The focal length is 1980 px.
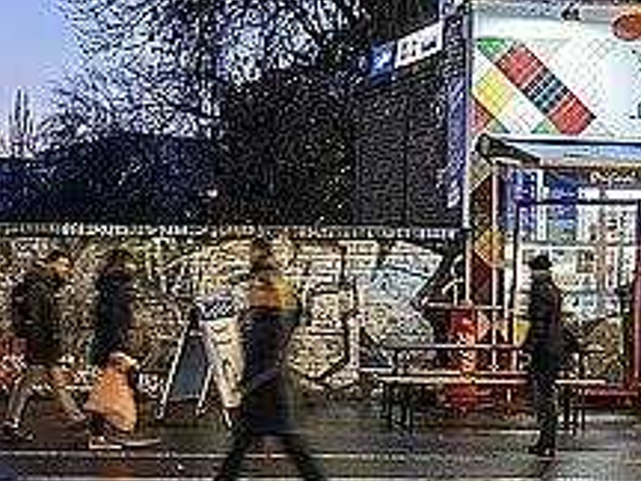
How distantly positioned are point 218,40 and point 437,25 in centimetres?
1083

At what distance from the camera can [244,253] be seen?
78.3 feet

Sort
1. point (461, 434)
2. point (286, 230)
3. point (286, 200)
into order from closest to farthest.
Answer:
1. point (461, 434)
2. point (286, 230)
3. point (286, 200)

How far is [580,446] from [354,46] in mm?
19539

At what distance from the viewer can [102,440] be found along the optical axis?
58.8 feet

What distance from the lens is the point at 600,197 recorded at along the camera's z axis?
23822 mm

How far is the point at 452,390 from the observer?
864 inches

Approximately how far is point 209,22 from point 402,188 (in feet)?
25.4

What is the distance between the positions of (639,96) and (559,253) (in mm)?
2247

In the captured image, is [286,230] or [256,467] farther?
[286,230]

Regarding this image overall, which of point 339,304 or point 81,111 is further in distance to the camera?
point 81,111

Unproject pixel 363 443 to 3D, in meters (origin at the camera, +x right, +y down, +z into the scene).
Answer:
(0.39, 1.89, 18.67)

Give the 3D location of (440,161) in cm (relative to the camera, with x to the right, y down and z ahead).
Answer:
(156, -103, 2627)

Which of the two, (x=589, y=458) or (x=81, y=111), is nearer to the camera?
(x=589, y=458)

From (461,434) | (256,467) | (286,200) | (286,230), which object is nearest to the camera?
(256,467)

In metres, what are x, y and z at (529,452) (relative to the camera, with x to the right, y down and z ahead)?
(1.85, 1.89, 18.11)

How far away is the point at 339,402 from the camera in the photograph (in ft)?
76.3

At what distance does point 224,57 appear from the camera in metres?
38.9

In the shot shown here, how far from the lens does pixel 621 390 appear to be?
22.6 meters

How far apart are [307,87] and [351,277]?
16.0m

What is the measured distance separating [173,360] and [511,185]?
17.6 feet

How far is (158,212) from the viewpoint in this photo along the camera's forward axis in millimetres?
56716

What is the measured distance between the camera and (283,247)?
2354 cm
